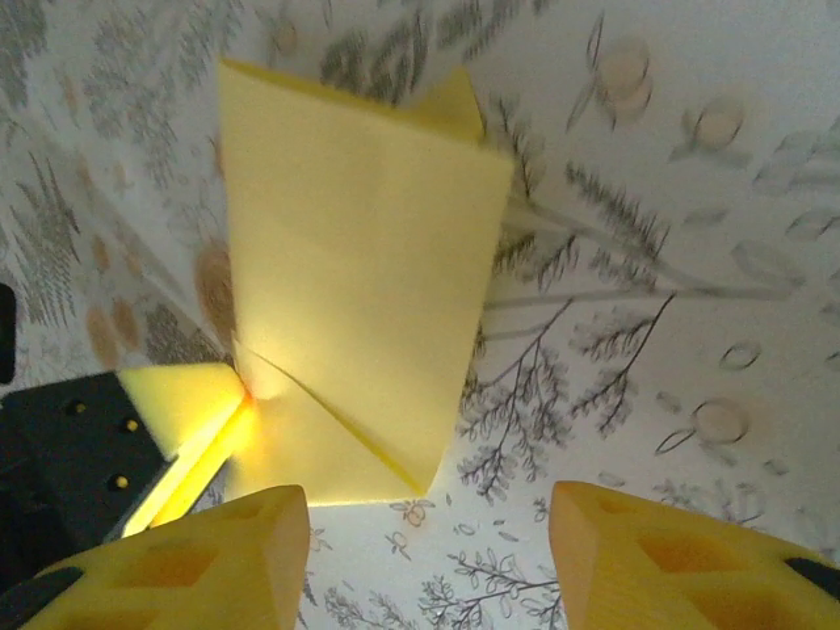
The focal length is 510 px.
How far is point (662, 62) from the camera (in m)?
0.09
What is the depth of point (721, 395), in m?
0.10
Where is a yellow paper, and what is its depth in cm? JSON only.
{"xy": [365, 206], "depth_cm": 13.1}
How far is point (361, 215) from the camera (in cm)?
13.2
